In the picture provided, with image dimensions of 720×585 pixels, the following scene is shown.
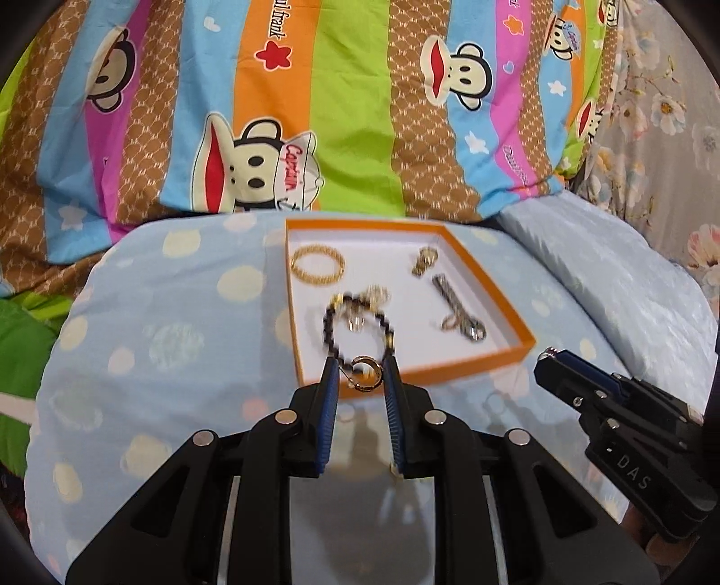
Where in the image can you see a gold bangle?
(317, 266)

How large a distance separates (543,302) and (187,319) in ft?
1.37

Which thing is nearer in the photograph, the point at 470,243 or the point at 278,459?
the point at 278,459

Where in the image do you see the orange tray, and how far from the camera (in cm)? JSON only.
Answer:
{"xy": [477, 362], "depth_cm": 19.8}

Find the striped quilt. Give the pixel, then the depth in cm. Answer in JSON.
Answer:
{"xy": [351, 113], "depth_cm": 40.3}

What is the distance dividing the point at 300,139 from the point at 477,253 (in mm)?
329

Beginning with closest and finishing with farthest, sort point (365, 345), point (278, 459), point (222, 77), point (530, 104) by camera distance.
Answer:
1. point (278, 459)
2. point (365, 345)
3. point (222, 77)
4. point (530, 104)

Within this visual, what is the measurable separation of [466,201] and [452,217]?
0.135 feet

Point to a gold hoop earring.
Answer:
(366, 372)

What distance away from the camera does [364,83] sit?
39.8 cm

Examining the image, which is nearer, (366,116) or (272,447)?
(272,447)

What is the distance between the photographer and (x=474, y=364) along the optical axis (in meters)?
0.20

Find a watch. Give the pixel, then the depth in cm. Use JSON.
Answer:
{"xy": [457, 311], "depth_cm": 27.0}

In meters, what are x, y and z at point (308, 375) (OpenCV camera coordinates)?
(-0.038, 0.061, 0.195)

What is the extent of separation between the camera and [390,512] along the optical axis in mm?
130

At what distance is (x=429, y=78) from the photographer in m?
0.43

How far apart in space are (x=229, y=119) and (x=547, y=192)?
0.77 metres

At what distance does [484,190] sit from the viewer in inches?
17.88

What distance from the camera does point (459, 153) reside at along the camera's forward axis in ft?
1.59

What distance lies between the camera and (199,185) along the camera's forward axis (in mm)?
359

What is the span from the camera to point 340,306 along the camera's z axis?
23.6 cm

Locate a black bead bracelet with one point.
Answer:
[358, 326]

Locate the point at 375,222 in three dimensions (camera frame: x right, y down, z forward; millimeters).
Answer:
(20, -87, 334)
